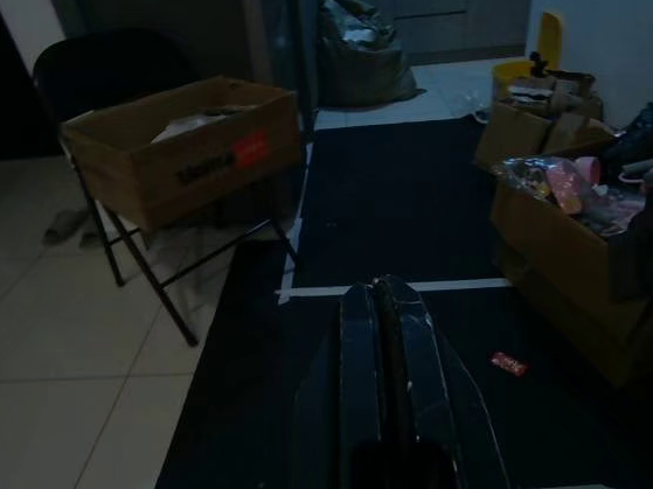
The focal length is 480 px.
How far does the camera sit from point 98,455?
40.05 inches

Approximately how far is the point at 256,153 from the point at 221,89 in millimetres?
311

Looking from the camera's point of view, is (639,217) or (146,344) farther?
(146,344)

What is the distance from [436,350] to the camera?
0.078m

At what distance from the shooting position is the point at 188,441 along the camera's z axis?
0.994m

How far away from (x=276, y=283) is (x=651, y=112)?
104.4cm

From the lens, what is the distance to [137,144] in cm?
117.9

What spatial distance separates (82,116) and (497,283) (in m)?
1.120

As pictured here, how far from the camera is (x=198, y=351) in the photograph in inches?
47.64

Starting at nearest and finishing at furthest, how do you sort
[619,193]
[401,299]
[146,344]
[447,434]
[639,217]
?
1. [447,434]
2. [401,299]
3. [639,217]
4. [619,193]
5. [146,344]

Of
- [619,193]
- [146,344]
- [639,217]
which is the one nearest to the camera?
[639,217]

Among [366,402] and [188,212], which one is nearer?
[366,402]

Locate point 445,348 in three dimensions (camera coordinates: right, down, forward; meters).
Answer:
(0.020, 0.018, 0.081)

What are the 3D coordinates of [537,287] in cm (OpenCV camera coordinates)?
(50.7, 10.3, 112.6)

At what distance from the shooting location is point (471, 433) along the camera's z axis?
0.068 m

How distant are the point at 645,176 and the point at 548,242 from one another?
241 mm

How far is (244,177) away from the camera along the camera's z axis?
3.550 ft

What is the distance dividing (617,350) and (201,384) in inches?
34.96

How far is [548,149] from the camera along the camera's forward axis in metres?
1.440

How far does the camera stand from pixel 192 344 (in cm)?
122.3

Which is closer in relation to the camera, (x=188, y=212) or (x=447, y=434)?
(x=447, y=434)

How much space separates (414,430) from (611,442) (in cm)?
102.4

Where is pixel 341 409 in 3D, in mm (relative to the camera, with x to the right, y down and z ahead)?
(2, 24, 69)
